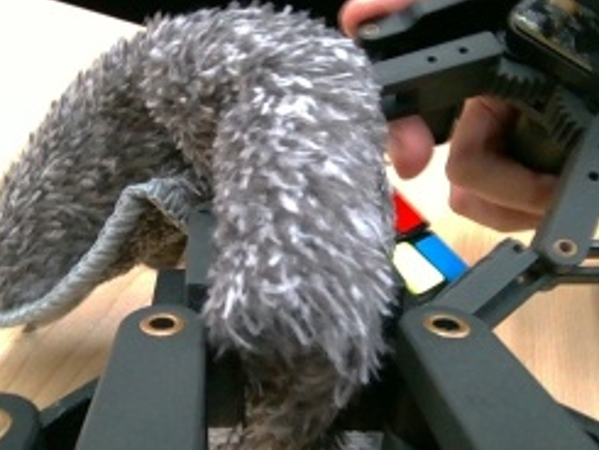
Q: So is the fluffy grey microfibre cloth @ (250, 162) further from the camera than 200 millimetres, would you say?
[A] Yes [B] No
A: B
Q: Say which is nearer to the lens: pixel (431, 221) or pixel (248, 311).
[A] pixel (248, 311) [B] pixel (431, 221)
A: A
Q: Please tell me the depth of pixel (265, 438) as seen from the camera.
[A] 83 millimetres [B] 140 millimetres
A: A
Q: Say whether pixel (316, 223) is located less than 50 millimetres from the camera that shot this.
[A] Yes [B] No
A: B
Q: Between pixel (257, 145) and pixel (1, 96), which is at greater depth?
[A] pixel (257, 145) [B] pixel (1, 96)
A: B
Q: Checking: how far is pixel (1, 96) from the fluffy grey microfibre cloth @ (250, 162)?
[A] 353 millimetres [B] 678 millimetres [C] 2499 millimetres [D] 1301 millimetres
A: A
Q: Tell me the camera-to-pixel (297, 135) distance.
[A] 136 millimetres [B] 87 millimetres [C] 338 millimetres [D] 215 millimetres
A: B
